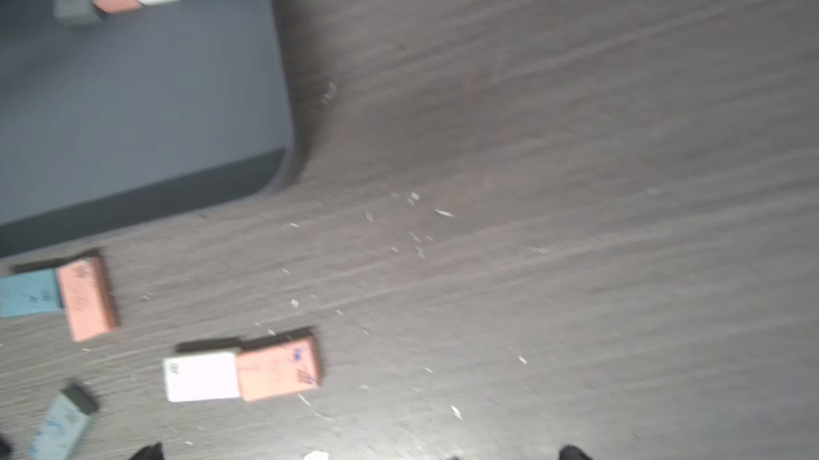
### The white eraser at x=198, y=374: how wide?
I'd estimate 25 mm.

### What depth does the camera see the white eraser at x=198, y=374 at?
I'd say 230 mm.

